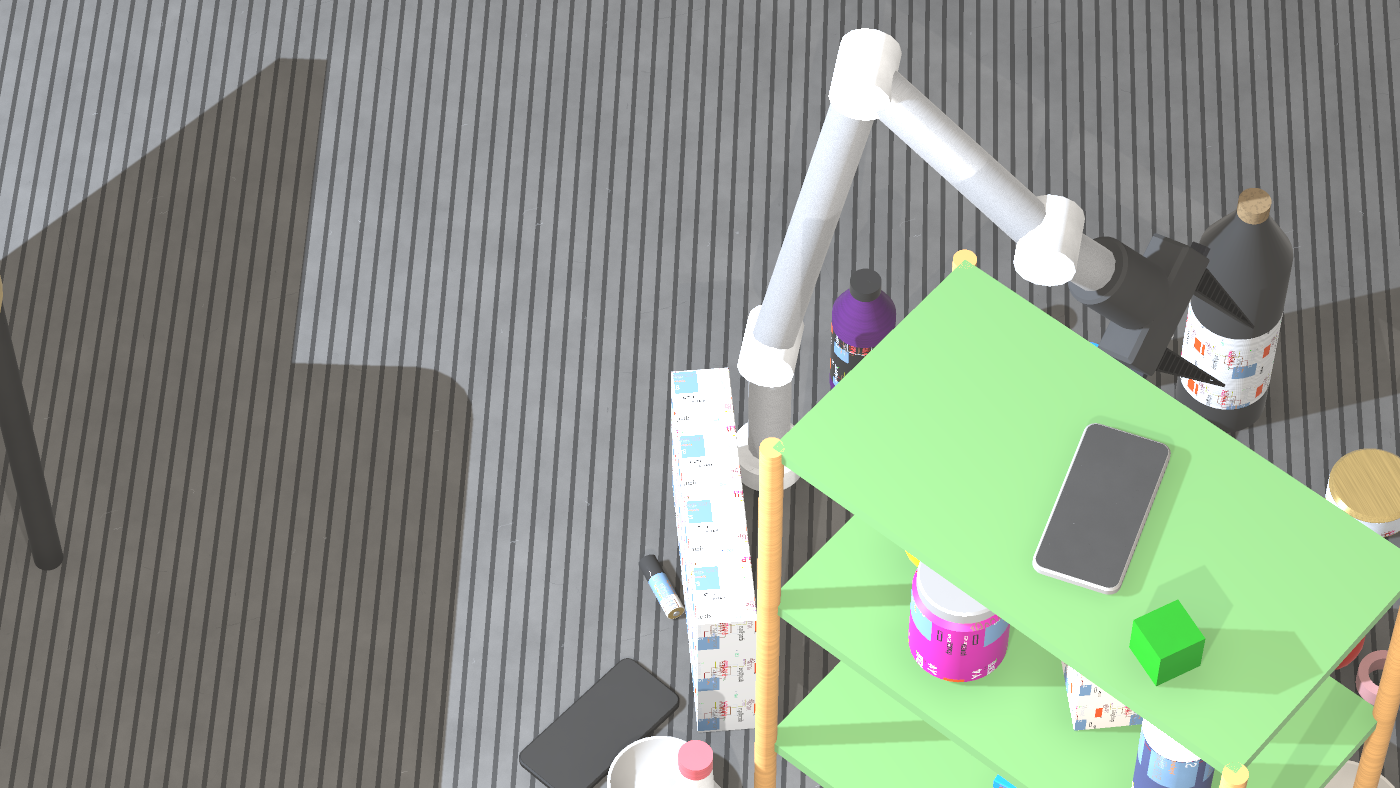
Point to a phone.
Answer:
(599, 727)

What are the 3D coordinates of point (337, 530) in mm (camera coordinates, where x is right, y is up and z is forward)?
(-345, -130, 3929)

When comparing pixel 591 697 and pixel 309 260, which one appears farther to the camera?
pixel 309 260

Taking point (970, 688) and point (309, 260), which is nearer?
point (970, 688)

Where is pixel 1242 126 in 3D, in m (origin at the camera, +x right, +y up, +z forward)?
(0.553, 0.273, 4.207)

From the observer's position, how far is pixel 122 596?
12.753 feet

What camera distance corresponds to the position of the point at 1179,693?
9.974 ft

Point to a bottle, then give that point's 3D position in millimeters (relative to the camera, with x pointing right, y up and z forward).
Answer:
[859, 322], at (151, 68, 3910)

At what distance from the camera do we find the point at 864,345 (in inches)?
154.59

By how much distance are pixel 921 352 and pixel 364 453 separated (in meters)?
0.91

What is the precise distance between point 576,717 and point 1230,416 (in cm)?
70.3

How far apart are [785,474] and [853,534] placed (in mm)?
549

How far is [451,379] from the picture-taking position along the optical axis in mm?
4029

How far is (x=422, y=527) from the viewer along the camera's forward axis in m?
3.93

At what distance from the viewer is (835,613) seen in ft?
10.96

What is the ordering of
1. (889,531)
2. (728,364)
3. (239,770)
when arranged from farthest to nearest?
(728,364), (239,770), (889,531)

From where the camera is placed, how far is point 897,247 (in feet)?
13.52

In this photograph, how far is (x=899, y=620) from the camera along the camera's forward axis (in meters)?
3.34

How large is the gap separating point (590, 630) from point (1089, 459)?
837 mm
